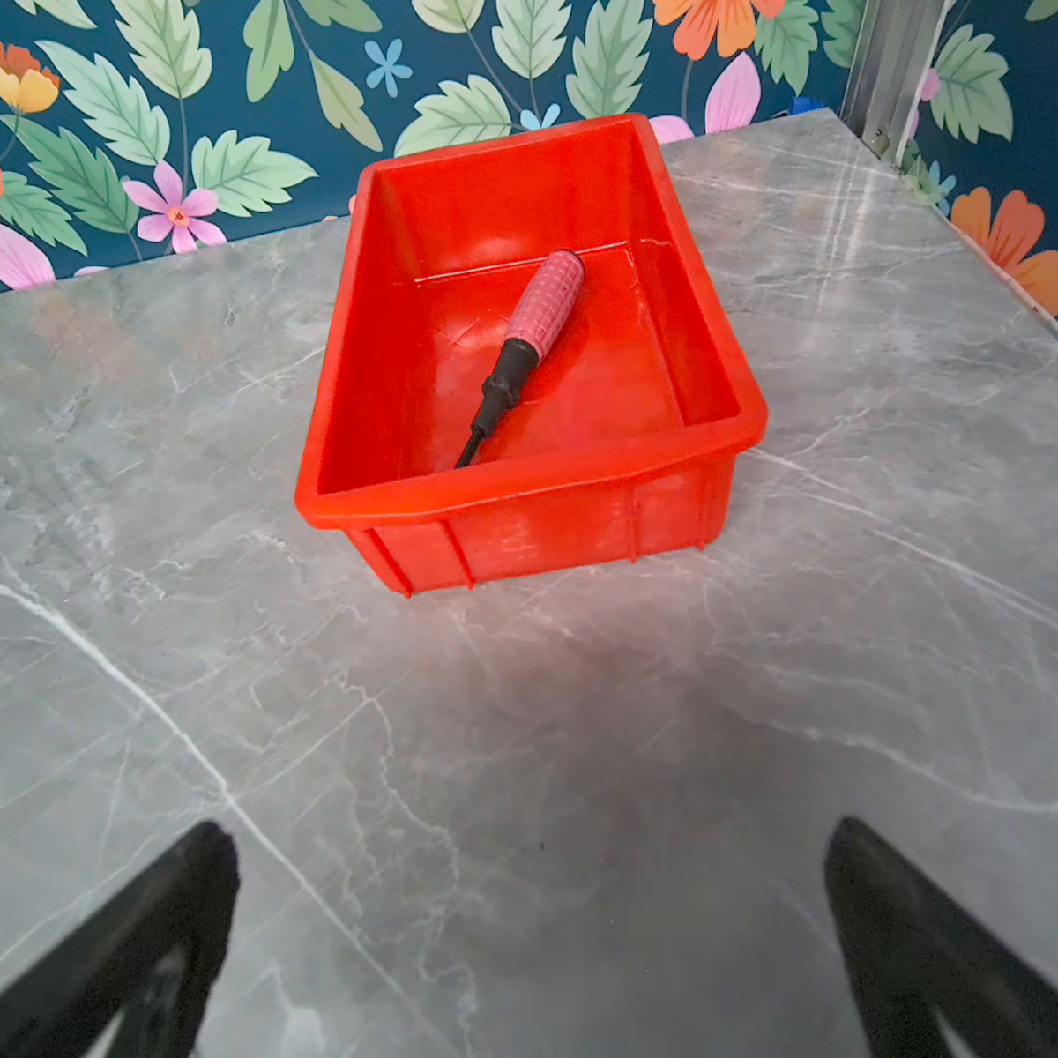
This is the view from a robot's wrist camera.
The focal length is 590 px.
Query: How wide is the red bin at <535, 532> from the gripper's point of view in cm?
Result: 12.9 cm
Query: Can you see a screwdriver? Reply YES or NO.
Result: YES
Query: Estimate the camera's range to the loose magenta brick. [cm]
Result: I can't find the loose magenta brick in this picture.
